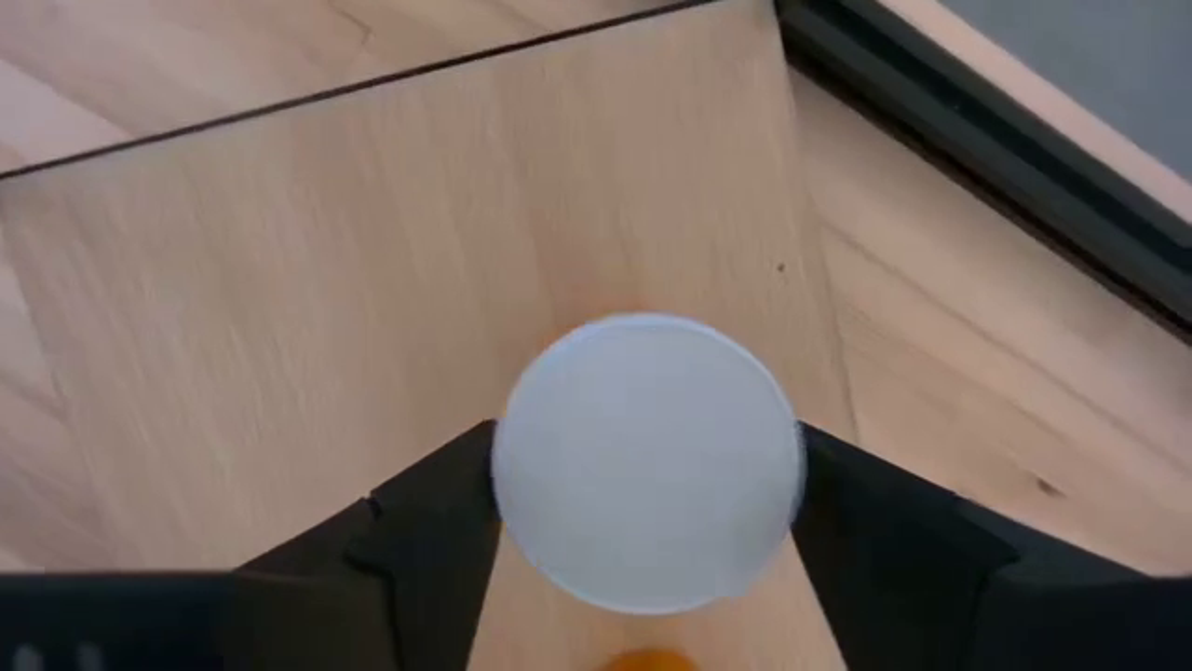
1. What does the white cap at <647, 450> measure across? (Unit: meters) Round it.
Approximately 0.05m
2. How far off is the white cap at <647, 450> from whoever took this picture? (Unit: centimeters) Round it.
Approximately 9cm
